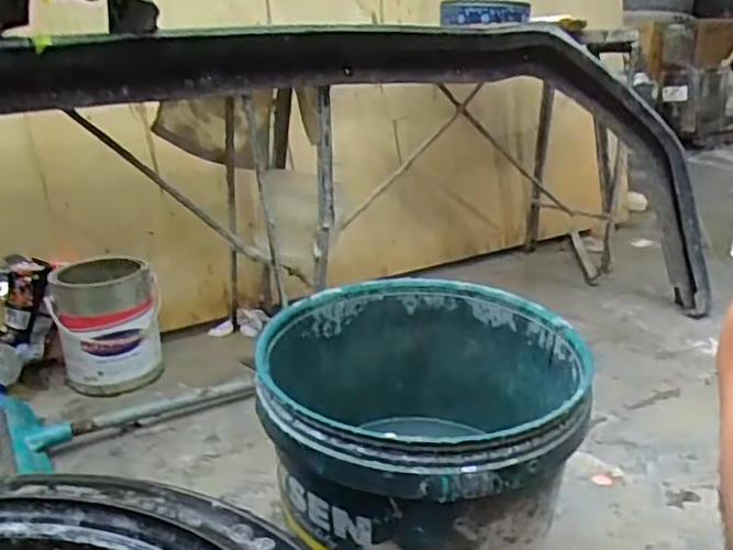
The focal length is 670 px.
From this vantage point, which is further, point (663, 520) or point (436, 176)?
point (436, 176)

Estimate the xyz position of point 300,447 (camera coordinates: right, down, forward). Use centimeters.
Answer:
(-5.3, 13.8, 54.0)

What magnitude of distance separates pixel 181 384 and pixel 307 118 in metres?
0.532

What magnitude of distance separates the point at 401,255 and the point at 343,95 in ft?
1.437

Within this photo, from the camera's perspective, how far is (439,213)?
5.571 feet

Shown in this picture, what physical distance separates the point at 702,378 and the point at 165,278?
1036 mm

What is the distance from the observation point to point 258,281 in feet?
4.733

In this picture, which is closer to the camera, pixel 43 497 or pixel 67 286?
pixel 43 497

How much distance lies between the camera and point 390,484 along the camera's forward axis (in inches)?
19.72

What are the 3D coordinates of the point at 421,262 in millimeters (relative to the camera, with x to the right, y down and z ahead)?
(145, -33, 1772)

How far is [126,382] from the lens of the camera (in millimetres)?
1187

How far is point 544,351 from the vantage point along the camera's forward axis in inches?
27.34

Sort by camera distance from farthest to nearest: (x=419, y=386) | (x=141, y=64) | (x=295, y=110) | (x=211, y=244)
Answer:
(x=211, y=244) > (x=295, y=110) > (x=141, y=64) > (x=419, y=386)

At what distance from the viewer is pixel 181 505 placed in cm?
53.7

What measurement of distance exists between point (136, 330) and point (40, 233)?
0.894 ft

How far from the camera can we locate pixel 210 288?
1413 mm

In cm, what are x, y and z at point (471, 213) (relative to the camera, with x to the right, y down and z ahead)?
(27.7, -16.0, 176.6)

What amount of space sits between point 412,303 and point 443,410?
0.143 meters

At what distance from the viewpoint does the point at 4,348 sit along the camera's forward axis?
114.6 cm

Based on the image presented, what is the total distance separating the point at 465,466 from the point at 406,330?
295mm

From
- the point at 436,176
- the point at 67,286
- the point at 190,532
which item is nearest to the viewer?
the point at 190,532

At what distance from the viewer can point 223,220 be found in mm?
1359

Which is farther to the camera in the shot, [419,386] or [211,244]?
[211,244]
